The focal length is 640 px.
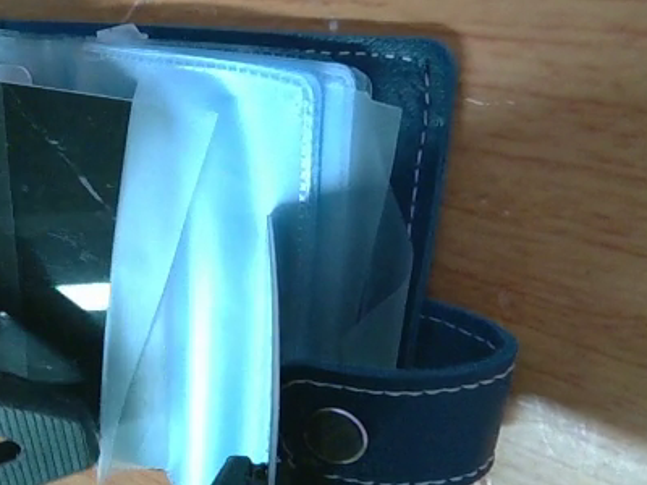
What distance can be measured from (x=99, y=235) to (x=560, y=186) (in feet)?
0.294

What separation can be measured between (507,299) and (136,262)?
0.073 metres

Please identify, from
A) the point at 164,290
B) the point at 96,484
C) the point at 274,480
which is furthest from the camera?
the point at 96,484

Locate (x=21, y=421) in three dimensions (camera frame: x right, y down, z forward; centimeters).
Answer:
(-5.9, 3.5, 11.8)

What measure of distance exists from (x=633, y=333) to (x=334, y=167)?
0.165ft

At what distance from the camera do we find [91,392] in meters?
0.146

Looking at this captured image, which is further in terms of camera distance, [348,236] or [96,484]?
[96,484]

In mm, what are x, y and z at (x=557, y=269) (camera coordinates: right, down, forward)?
(34, 4, 97)

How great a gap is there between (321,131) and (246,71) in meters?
0.016

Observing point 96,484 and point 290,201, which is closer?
point 290,201

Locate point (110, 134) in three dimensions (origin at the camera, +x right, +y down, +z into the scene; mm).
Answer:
(-42, -21, 122)

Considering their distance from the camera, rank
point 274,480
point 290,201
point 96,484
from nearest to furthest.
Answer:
point 274,480 < point 290,201 < point 96,484

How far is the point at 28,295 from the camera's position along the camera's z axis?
0.461 feet

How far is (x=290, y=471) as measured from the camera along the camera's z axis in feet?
0.273

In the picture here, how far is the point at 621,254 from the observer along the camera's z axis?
92 millimetres

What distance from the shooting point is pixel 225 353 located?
0.409ft

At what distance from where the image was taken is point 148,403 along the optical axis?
13.9 cm

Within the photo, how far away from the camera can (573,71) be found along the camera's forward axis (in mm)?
89

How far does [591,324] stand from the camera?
9.7 centimetres

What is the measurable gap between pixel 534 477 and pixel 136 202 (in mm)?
88

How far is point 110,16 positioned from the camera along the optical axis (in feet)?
0.419

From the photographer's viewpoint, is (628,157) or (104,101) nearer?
(628,157)
